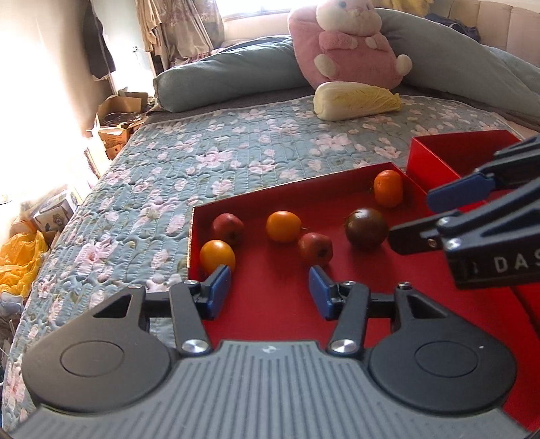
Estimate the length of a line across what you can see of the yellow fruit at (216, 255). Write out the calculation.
True size ≈ 3.1 cm
Edge pixels: (199, 260), (233, 252)
Size in the image = √((233 − 199)² + (260 − 252)²) = 35 px
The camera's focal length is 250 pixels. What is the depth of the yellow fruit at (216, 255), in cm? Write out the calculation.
Depth = focal length × true size / size in the image = 250 × 3.1 / 35 = 22.1 cm
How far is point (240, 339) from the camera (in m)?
0.176
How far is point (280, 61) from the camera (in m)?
0.652
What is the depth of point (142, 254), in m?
0.258
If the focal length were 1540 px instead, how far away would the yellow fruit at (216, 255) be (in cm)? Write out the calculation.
Depth = focal length × true size / size in the image = 1540 × 3.1 / 35 = 136.4 cm
